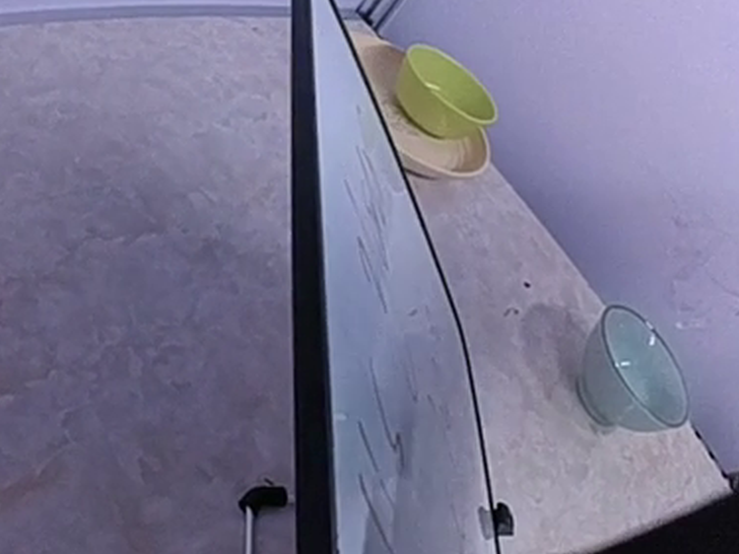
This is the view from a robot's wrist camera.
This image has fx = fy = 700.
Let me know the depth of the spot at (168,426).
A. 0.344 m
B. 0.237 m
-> A.
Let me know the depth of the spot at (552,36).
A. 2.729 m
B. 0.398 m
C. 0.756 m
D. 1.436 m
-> C.
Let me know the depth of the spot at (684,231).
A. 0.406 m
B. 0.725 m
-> B.
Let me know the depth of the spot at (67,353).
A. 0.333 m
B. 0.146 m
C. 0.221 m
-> A.
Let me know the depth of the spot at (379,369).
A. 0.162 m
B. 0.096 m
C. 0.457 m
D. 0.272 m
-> A.
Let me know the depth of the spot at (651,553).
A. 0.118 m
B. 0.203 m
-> A.
